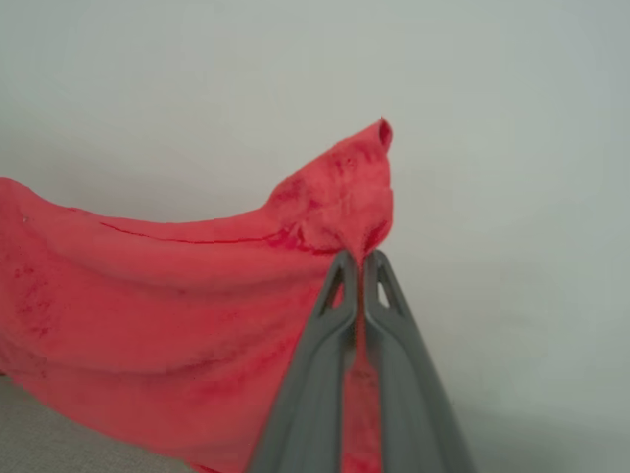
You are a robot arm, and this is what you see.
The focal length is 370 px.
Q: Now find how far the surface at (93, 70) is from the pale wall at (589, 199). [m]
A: Approx. 0.362m
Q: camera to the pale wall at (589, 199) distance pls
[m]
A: Approx. 0.234m
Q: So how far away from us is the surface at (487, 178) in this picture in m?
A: Approx. 0.245m
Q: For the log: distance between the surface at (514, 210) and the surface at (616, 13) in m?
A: Approx. 0.129m
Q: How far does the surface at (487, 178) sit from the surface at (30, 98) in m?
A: Approx. 0.350m
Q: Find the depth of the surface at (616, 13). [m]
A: Approx. 0.178m
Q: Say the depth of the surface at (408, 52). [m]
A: Approx. 0.216m
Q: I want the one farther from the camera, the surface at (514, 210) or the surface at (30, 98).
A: The surface at (30, 98)
